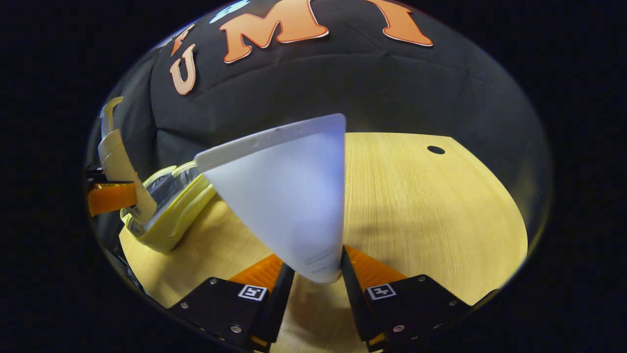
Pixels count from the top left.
Guess how far pixel 322,105 is from the lens.

43.1 centimetres

Report the point-to-point distance between pixel 206,164 and pixel 400,201.

24.6 centimetres

Which is nearer to the camera, would you say: pixel 422,259 or pixel 296,163?

pixel 296,163

Pixel 400,201 — depth?

22.1 centimetres

